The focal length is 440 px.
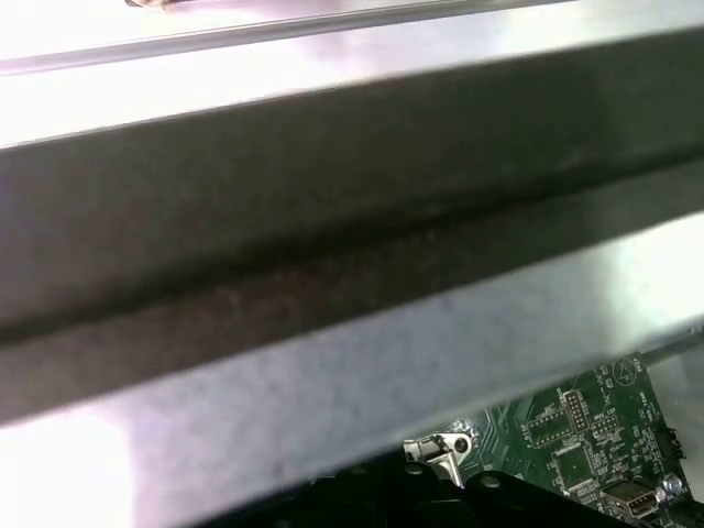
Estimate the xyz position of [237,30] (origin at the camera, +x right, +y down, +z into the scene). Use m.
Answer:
(-0.055, -0.116, 0.209)

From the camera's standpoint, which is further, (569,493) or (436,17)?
(436,17)

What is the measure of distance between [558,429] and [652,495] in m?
0.042

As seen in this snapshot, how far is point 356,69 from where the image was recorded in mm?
216

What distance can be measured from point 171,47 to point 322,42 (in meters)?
0.072

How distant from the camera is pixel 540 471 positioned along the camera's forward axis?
0.591 feet

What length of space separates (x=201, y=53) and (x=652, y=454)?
0.904ft

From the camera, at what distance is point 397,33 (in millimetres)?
224

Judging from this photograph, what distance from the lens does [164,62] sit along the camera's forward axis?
7.86 inches

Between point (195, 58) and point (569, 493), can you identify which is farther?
point (195, 58)

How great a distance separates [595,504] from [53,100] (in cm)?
29.1

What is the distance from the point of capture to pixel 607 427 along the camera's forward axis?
0.190m

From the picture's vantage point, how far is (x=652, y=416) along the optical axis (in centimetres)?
19.5

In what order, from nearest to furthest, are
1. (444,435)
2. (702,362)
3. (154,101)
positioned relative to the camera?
(444,435) < (154,101) < (702,362)

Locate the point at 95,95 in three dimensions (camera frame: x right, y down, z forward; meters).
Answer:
(-0.113, -0.077, 0.191)

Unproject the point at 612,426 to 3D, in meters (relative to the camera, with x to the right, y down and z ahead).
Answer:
(0.115, 0.069, 0.190)

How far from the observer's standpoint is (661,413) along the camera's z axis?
196mm

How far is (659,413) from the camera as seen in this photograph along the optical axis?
0.642 feet

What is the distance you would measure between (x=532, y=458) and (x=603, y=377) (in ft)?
0.162

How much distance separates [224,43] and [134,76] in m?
0.044

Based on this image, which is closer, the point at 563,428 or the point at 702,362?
the point at 563,428

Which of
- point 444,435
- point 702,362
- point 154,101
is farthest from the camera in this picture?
point 702,362

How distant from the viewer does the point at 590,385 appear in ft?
0.627
